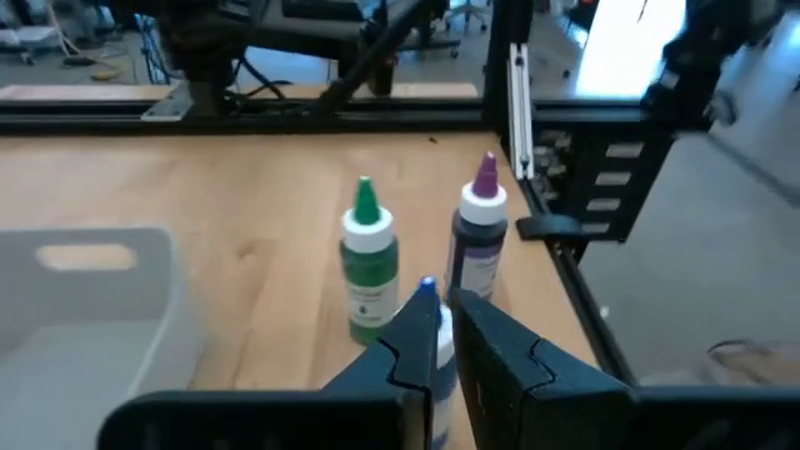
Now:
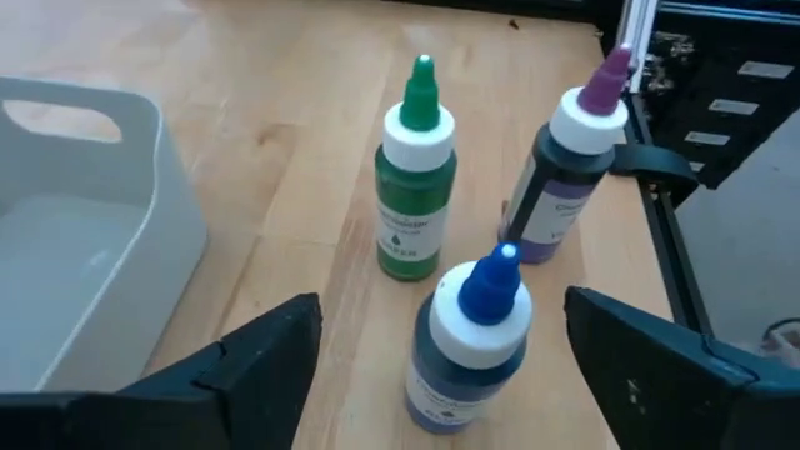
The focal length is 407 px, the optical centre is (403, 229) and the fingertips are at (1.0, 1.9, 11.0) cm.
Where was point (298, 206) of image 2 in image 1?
[279, 301]
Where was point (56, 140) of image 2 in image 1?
[77, 274]
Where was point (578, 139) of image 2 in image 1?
[478, 216]
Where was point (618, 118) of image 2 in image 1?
[500, 198]
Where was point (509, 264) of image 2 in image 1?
[429, 290]
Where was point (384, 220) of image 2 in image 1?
[351, 296]
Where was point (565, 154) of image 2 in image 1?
[473, 227]
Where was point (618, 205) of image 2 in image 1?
[532, 263]
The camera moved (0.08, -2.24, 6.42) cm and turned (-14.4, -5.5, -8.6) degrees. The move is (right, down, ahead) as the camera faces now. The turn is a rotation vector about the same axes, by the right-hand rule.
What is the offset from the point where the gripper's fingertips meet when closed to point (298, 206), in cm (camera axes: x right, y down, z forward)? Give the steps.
Same point in image 1: (279, 301)
Lens distortion: small
Without the rotation = (279, 301) rotated by (14.4, 5.5, 8.6) degrees = (320, 182)
Shift in y = 182 − 206 = -24 px
Pixels from centre = 182 − 229 = -47 px
Depth = (focal length × move down − pixels from centre × move ahead) / shift = (407 × (-2.24) − (-47) × 6.42) / (-24) = (-911.68 − (-301.74)) / (-24) = -609.94 / (-24) = 25.4 cm
Right of the camera = (x − centre x) × depth / focal length = (298 − 403) × 25.4 / 407 = -6.6 cm
Down from the camera = (y − centre y) × depth / focal length = (206 − 229) × 25.4 / 407 = -1.4 cm
Offset = (right, down, depth) − fingertips = (-6.6, -1.4, 25.4) − (1.0, 1.9, 11.0) = (-7.6, -3.3, 14.4) cm
Between the fingers? no
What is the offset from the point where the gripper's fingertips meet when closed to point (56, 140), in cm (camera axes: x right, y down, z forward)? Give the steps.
Same point in image 1: (77, 274)
Lens distortion: small
Without the rotation = (77, 274) rotated by (14.4, 5.5, 8.6) degrees = (136, 128)
Shift in x = 136 − 56 = 80 px
Pixels from centre = 136 − 403 = -267 px
Depth = (focal length × move right − pixels from centre × move ahead) / shift = (407 × 0.08 − (-267) × 6.42) / 80 = (32.56 − (-1714.14)) / 80 = 1746.7 / 80 = 21.8 cm
Right of the camera ≈ -18.8 cm
Down from the camera ≈ -4.8 cm
Offset = (right, down, depth) − fingertips = (-18.8, -4.8, 21.8) − (1.0, 1.9, 11.0) = (-19.8, -6.7, 10.8) cm
Between the fingers? no
